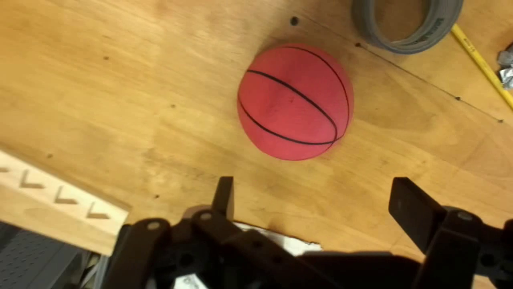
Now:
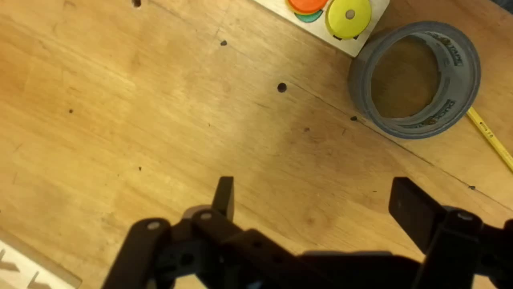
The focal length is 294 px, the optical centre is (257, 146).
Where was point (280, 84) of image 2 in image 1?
[293, 18]
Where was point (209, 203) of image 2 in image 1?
[235, 131]
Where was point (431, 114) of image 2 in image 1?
[424, 32]
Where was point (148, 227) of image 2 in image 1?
on the gripper
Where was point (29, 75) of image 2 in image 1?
[64, 27]
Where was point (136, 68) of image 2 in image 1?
[162, 13]
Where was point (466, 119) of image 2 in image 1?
[452, 36]
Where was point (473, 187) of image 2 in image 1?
[459, 98]
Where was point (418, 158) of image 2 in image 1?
[412, 76]
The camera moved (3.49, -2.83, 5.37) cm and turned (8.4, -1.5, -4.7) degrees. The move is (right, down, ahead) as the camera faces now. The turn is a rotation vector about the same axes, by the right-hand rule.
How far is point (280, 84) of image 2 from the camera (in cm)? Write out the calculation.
Match in image 1: (293, 18)
Lens distortion: small
With the camera's turn undone = (293, 18) rotated by (-8.4, 1.5, 4.7) degrees = (307, 70)
Shift in x = 307 - 280 = 27 px
Pixels from centre = 307 - 257 = 50 px
Depth = (focal length * move right - pixels from centre * move ahead) / shift = (294 * 3.49 - 50 * 5.37) / 27 = (1026.06 - 268.5) / 27 = 757.56 / 27 = 28.1 cm
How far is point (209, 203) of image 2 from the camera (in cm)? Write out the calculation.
Match in image 1: (235, 131)
Lens distortion: small
With the camera's turn undone = (235, 131) rotated by (-8.4, 1.5, 4.7) degrees = (242, 173)
Shift in x = 242 - 209 = 33 px
Pixels from centre = 242 - 257 = -15 px
Depth = (focal length * move right - pixels from centre * move ahead) / shift = (294 * 3.49 - (-15) * 5.37) / 33 = (1026.06 - (-80.55)) / 33 = 1106.61 / 33 = 33.5 cm
